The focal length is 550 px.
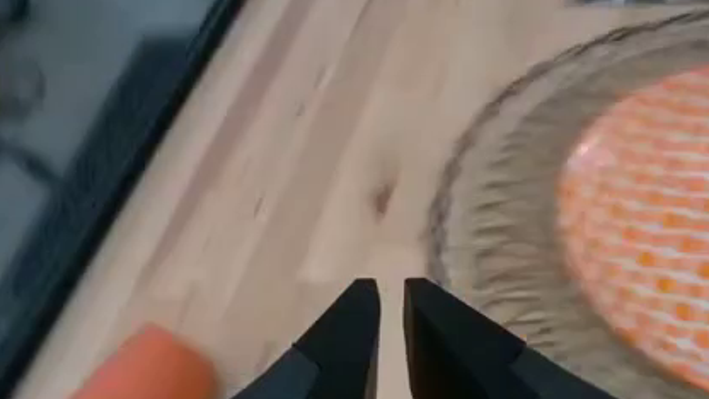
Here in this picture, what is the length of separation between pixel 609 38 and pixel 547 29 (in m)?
0.05

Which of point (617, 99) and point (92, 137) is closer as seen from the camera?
point (617, 99)

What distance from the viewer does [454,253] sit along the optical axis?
14.07 inches

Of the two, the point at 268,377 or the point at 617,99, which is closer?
the point at 268,377

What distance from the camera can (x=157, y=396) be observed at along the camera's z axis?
304mm

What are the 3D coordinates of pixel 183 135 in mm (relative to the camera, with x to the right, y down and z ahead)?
(-157, -58, 501)

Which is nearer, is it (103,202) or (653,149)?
(653,149)

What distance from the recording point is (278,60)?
0.52 m

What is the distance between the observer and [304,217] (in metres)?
0.41

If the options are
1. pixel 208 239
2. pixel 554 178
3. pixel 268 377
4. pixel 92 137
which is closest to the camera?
pixel 268 377

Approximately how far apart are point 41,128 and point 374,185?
2060 millimetres

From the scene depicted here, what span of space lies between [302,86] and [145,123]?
0.15 meters

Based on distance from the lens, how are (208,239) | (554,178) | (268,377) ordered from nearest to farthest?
(268,377)
(554,178)
(208,239)

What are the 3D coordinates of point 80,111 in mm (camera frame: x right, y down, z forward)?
(-1029, -330, 2044)

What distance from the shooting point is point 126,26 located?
2.29 m

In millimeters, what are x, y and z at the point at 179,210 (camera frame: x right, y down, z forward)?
(-143, 9, 449)

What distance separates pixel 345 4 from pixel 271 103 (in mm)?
132

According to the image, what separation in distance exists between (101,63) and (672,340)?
2.33 metres

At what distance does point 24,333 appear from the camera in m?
0.40

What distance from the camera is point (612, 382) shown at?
0.29 m

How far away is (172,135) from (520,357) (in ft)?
1.57

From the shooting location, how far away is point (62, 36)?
2406 millimetres

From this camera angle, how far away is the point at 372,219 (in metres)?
0.39
